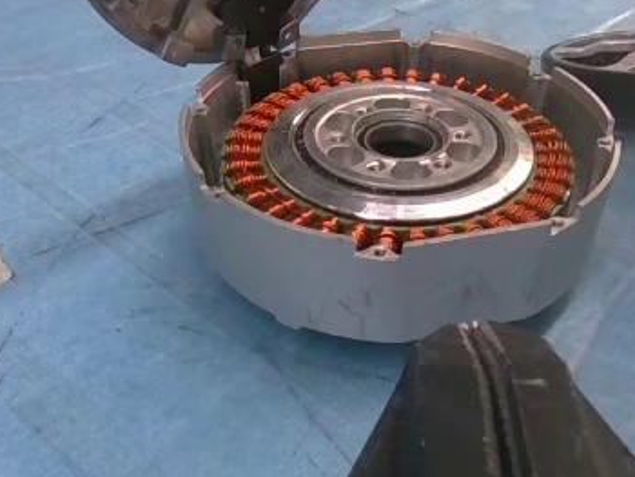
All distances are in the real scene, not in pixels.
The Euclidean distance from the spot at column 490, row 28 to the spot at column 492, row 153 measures 5.5 inches.
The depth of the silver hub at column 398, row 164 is 6.1 inches.
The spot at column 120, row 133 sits 8.7 inches from the camera.
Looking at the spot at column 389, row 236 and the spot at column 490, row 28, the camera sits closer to the spot at column 389, row 236.
